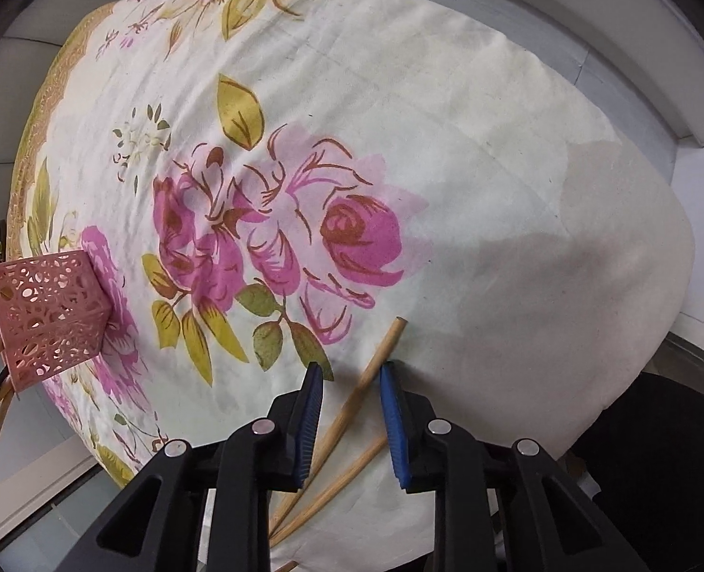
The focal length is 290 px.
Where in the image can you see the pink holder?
(48, 318)

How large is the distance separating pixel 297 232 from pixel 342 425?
0.305 ft

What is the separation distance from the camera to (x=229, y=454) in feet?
0.206

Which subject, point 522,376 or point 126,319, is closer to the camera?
point 522,376

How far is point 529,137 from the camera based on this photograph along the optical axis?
90 millimetres

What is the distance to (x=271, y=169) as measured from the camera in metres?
0.119

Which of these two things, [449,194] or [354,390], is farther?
[354,390]

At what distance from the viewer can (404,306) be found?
116 mm

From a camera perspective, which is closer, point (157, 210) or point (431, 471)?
point (431, 471)

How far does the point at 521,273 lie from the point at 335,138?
3.63 inches

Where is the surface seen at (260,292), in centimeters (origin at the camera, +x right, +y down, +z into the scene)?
(-4.2, 0.3, 13.1)

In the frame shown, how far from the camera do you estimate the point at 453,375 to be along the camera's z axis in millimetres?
115

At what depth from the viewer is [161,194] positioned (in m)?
0.137

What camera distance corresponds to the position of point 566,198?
3.54 inches

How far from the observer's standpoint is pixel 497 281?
4.10 inches

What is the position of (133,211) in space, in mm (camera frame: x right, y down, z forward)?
(-140, -50, 145)

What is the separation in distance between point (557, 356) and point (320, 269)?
0.111m
